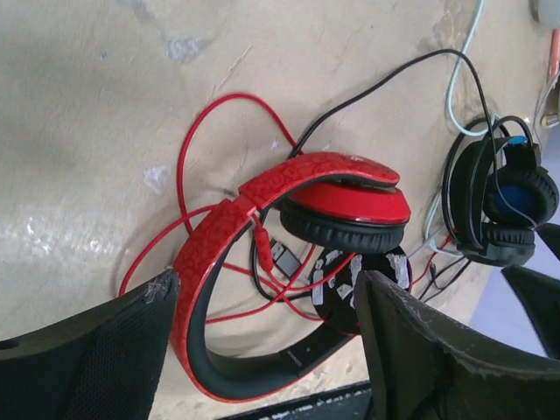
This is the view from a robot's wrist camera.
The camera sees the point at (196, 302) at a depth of 20 centimeters.
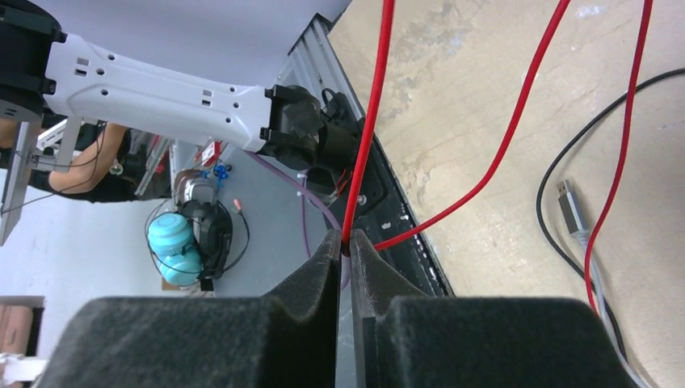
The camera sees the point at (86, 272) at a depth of 217 centimeters.
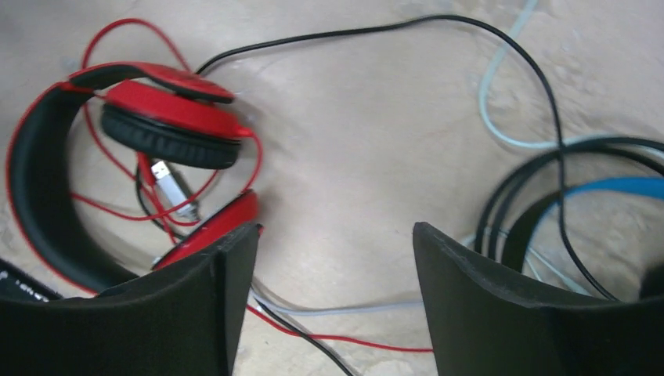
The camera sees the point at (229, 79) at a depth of 27 centimeters.
